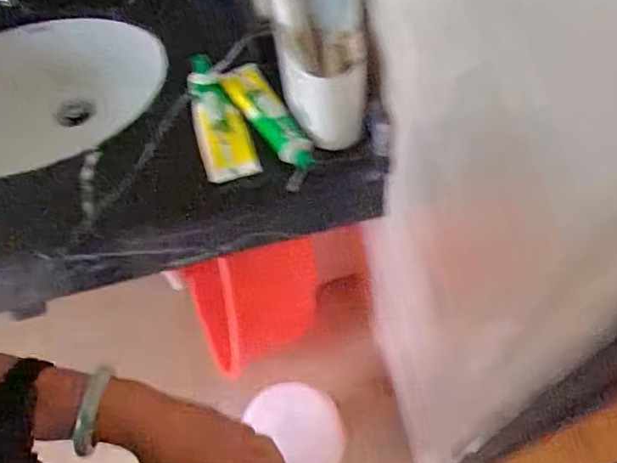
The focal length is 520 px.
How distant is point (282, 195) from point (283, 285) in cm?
56.9

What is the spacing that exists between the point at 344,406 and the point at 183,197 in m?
0.86

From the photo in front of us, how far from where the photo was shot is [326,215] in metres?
0.72

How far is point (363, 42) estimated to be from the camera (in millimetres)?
589

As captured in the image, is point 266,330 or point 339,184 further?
point 266,330

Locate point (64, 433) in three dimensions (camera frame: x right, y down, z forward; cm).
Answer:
(-19.1, 15.9, 42.6)

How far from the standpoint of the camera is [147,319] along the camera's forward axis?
1.23 metres

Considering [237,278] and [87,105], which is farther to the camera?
[237,278]

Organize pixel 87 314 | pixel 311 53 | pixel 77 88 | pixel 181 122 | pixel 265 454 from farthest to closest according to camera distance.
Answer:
pixel 87 314
pixel 77 88
pixel 181 122
pixel 311 53
pixel 265 454

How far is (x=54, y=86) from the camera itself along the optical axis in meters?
0.98

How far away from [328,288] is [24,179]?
686 millimetres

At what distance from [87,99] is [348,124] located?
58.3 cm

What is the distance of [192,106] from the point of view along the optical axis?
28.10 inches

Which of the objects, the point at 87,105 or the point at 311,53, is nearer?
the point at 311,53

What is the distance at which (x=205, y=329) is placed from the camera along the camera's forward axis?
4.063 feet

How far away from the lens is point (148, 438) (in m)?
0.42

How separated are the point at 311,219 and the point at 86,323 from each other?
0.71 meters

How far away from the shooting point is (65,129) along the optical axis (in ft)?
3.33

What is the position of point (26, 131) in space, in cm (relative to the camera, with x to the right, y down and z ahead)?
(-53.6, -19.2, 104.2)

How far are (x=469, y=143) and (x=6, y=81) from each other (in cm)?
83.4

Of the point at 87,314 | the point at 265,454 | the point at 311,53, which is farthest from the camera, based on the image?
the point at 87,314

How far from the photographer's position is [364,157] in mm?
654

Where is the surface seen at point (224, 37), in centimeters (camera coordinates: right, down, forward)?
(-16.8, -38.9, 106.5)
